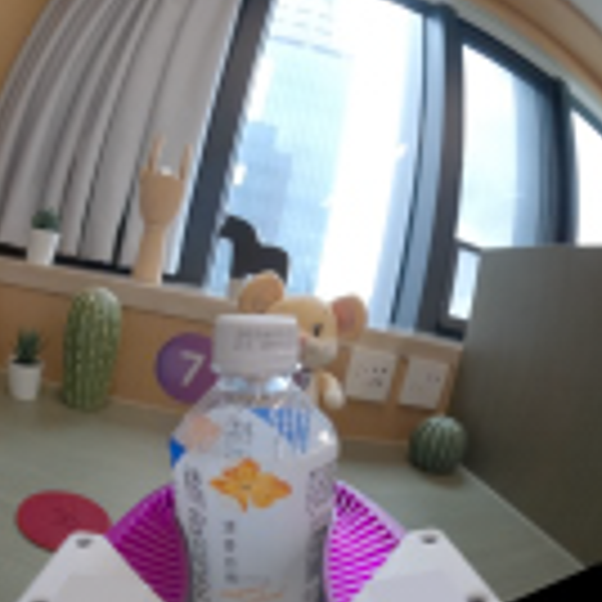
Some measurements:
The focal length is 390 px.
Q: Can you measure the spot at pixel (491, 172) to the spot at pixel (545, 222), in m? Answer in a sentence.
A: Measured point to point, the spot at pixel (491, 172) and the spot at pixel (545, 222) are 0.37 m apart.
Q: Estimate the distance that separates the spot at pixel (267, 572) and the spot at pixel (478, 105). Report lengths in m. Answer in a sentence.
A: Measured in 3D, the distance from the spot at pixel (267, 572) to the spot at pixel (478, 105) is 1.75 m.
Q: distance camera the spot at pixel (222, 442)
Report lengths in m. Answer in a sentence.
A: Along the camera's viewing axis, the spot at pixel (222, 442) is 0.10 m out.
